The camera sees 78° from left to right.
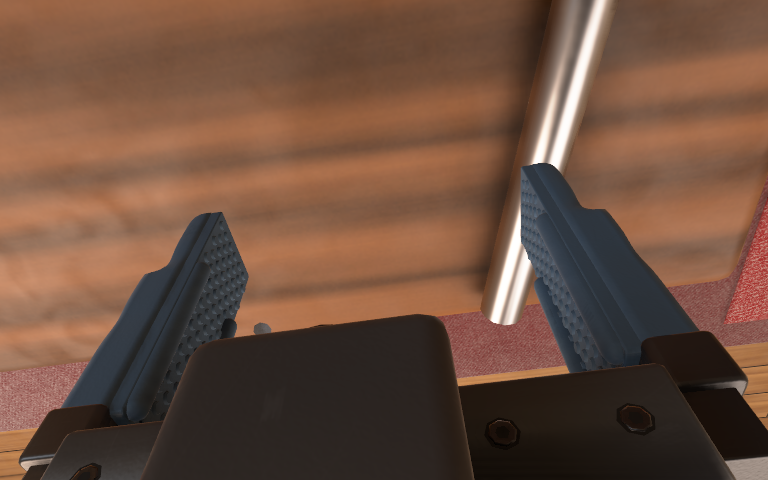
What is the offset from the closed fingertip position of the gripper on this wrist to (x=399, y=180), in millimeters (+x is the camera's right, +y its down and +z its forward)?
(9, -20, 40)

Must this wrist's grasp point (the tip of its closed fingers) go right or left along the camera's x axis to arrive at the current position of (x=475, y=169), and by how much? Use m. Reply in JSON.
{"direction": "right", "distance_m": 0.041}

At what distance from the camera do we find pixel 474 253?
0.725 feet

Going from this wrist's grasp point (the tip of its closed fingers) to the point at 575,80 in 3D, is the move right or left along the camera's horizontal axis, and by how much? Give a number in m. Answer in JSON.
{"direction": "right", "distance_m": 0.066}

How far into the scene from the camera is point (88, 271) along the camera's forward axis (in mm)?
223

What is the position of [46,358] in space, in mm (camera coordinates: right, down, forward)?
(-182, 64, 257)

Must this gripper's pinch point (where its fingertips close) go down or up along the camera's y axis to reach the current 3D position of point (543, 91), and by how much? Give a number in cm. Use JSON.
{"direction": "up", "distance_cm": 4.6}

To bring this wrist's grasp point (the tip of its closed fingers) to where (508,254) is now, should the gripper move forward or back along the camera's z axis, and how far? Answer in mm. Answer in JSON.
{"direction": "forward", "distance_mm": 41}

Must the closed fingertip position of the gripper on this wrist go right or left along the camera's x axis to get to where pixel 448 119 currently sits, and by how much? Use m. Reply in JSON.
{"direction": "right", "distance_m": 0.028}

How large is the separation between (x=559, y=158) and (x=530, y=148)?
0.01m

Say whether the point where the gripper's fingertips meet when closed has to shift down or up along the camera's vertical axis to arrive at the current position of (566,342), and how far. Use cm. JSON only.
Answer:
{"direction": "down", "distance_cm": 3.0}

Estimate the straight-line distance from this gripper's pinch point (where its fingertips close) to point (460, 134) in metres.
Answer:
0.06

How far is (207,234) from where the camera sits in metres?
0.14

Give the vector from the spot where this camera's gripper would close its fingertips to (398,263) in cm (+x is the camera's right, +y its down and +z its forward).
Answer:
(1.0, 1.6, 6.5)

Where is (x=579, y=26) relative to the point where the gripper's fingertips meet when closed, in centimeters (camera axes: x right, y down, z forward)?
(6.3, -6.1, -1.1)

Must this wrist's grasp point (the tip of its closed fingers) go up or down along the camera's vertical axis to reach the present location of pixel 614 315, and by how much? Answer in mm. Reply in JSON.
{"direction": "down", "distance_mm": 20}

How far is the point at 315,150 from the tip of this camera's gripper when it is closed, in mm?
51

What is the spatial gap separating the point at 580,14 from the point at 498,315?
0.13m

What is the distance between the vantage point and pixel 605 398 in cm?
6.7
